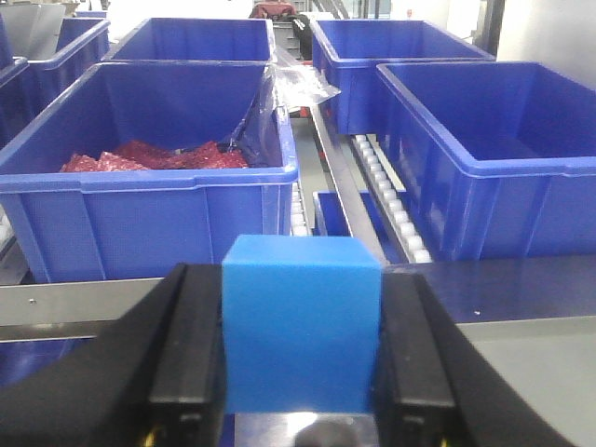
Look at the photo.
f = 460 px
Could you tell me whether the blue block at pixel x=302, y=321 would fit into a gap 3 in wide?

yes

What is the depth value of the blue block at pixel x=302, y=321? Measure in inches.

3.8 in

